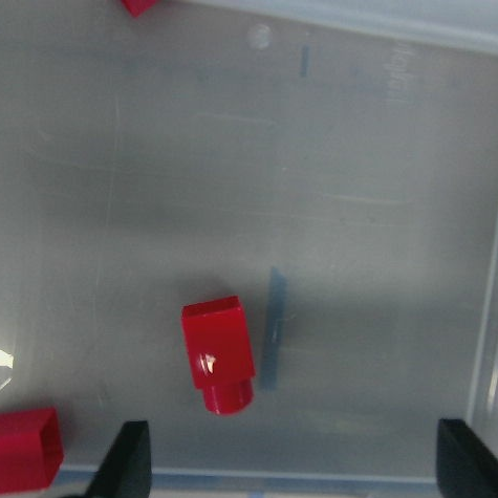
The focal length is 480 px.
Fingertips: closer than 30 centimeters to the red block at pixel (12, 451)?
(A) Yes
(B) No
A

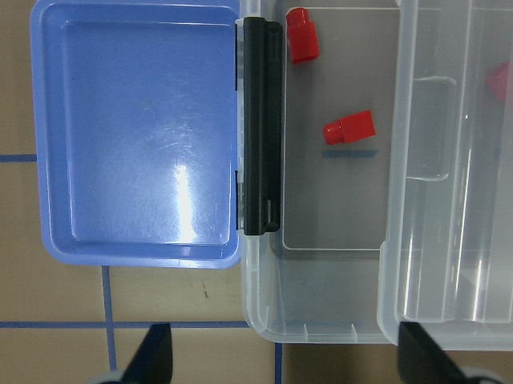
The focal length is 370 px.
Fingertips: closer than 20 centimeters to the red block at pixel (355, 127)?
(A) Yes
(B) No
B

